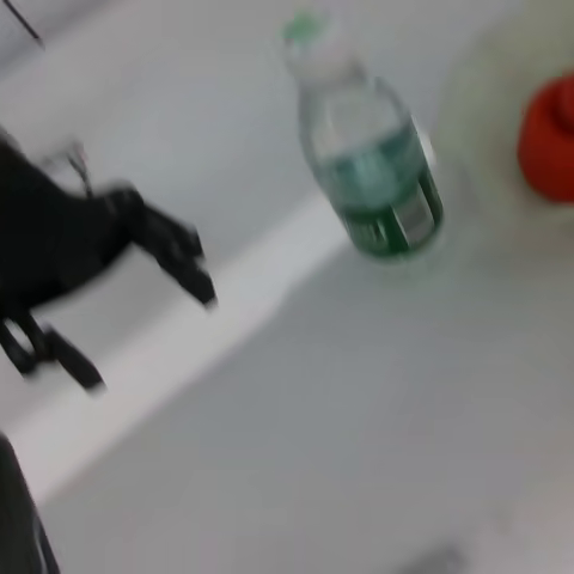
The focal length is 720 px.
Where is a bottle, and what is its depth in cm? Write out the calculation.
Position in the image: (361, 146)
Opposite edges: (305, 153), (411, 115)
Size in the image = √((411 - 305)² + (153 - 115)²) = 113 px
Physical size ≈ 5.7 cm
Distance = focal length × physical size / size in the image = 720 × 5.7 / 113 = 36.3 cm
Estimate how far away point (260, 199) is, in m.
0.518
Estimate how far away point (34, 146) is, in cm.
63.6
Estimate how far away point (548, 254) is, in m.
0.425
